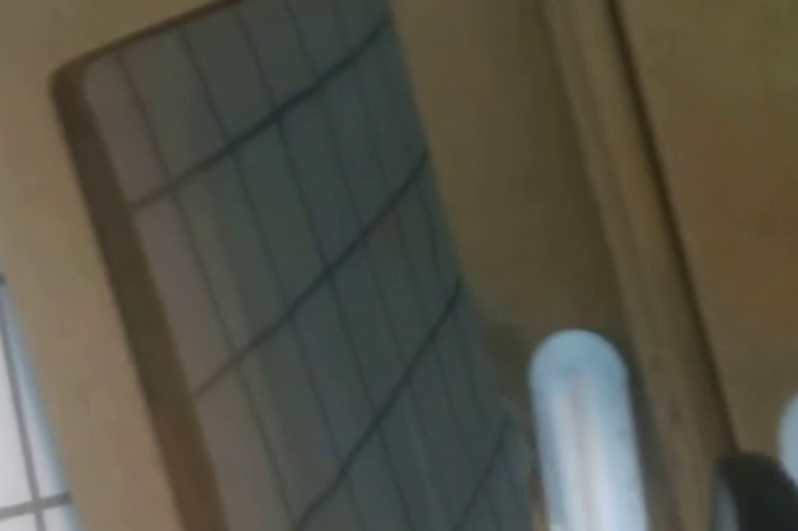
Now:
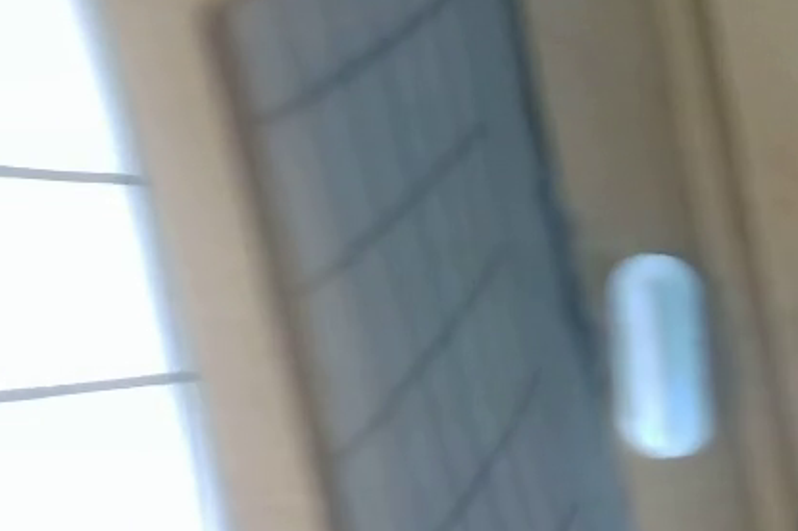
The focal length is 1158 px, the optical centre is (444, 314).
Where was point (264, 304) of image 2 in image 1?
[136, 410]
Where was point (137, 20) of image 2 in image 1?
out of view
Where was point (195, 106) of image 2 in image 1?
[43, 189]
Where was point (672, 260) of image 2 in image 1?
[592, 338]
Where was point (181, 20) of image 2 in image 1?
[21, 91]
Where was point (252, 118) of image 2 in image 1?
[107, 198]
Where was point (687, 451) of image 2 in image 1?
out of view
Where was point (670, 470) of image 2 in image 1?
out of view
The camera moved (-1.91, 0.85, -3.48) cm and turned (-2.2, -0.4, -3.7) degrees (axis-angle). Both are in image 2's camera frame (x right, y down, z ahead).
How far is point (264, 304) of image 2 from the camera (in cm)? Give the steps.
Match in image 1: (136, 410)
Lens distortion: small
Without the rotation = (136, 410) rotated by (2.2, 0.4, 3.7) degrees = (141, 346)
Parallax in x = 141 - 264 = -123 px
Pixels from centre = 141 - 444 = -303 px
Depth = (focal length * move right - pixels from centre * move ahead) / parallax = (1158 * (-1.91) - (-303) * (-3.48)) / (-123) = (-2211.78 - 1054.44) / (-123) = -3266.22 / (-123) = 26.6 cm
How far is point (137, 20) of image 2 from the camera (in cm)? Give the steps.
Match in image 1: out of view, so can't triangulate
Depth ≈ 26.9 cm
